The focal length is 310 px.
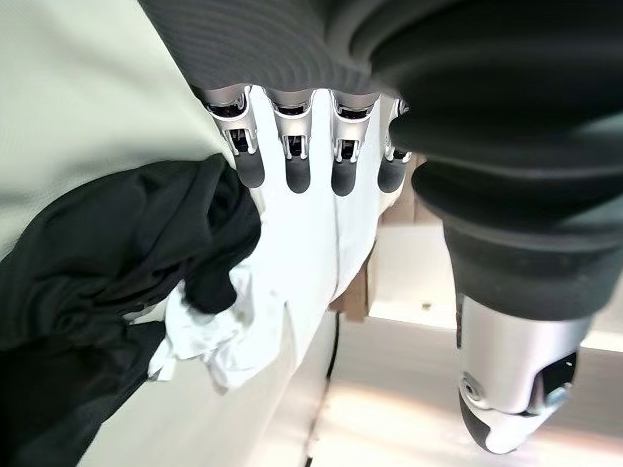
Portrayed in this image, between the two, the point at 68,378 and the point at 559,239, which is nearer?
the point at 559,239

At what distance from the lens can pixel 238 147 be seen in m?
0.149

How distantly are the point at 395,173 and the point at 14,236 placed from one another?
275 mm

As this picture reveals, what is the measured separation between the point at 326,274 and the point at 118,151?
2.207 feet

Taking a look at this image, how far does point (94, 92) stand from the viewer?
280 millimetres

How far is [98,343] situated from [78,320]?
0.034 metres

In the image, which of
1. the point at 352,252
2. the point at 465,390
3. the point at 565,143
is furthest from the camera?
the point at 352,252

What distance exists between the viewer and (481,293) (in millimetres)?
75

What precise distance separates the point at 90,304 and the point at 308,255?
1.689 feet

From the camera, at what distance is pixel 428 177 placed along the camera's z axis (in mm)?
72

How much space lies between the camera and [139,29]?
0.315 meters

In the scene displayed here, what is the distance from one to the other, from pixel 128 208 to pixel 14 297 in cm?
10.5

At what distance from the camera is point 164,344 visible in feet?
1.169

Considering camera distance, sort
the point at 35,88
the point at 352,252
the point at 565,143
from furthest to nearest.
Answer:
the point at 352,252, the point at 35,88, the point at 565,143

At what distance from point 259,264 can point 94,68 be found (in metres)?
0.260

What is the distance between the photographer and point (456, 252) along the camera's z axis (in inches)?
2.99

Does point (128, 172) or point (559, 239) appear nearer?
point (559, 239)

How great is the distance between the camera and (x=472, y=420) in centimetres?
11.0

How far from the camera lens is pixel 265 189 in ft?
1.771

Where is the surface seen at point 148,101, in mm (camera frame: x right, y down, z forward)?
(-160, -130, 327)

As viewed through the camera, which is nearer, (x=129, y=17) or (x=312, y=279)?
(x=129, y=17)

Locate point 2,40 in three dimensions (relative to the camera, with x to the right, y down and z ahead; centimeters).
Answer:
(-20.9, -13.1, 22.2)

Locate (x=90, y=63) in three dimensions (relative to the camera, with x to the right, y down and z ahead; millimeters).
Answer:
(-183, -140, 275)
